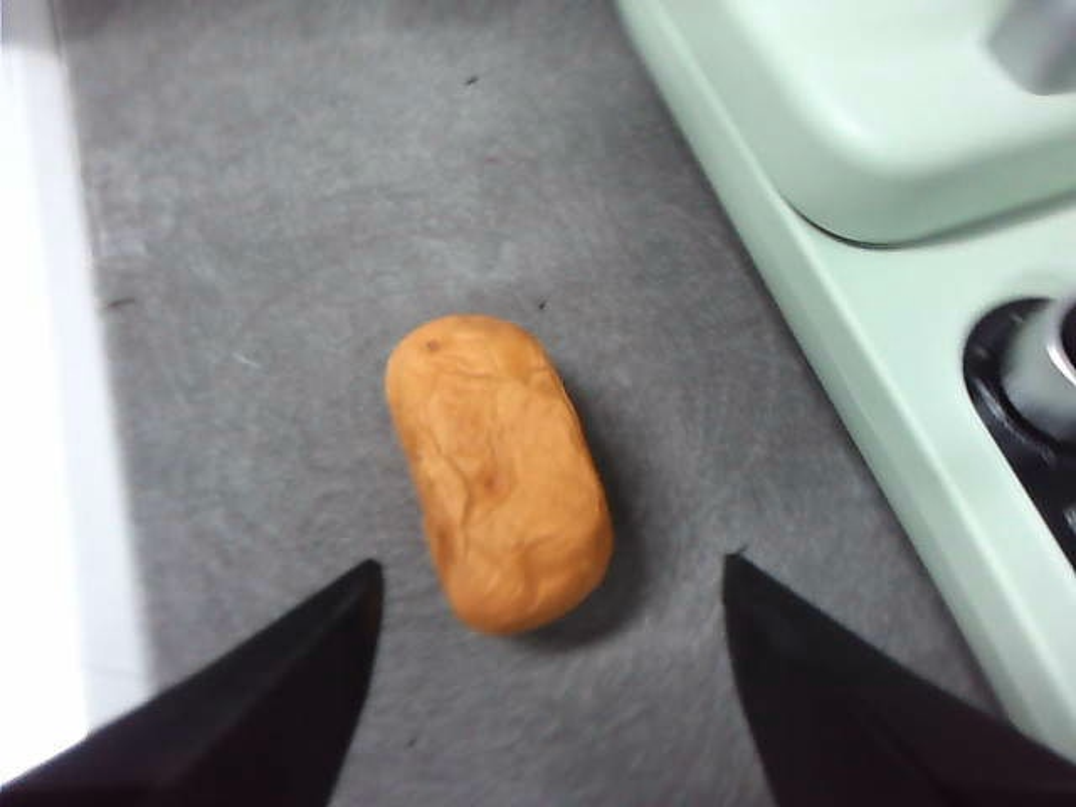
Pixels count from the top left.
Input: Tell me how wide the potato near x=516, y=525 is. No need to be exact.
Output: 4 cm.
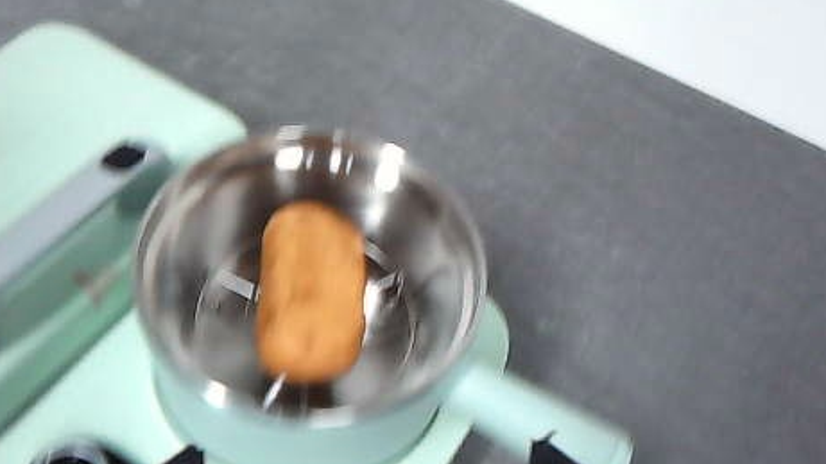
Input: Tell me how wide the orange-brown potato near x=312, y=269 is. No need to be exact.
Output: 5 cm.
